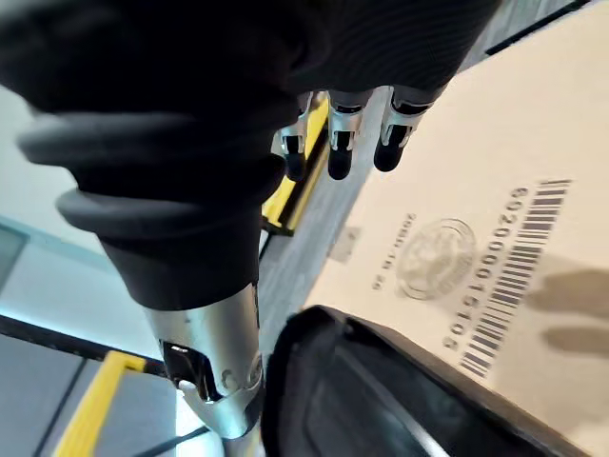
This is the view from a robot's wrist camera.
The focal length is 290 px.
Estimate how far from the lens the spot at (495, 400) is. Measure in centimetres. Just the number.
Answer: 11.4
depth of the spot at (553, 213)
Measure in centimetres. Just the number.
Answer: 13.6
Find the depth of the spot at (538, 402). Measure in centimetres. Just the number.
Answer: 10.9
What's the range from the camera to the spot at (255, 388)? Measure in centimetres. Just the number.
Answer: 8.7
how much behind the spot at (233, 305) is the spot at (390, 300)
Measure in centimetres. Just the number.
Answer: 13.0
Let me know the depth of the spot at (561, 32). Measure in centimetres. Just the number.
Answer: 18.1
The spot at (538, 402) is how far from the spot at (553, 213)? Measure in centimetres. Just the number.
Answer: 8.5
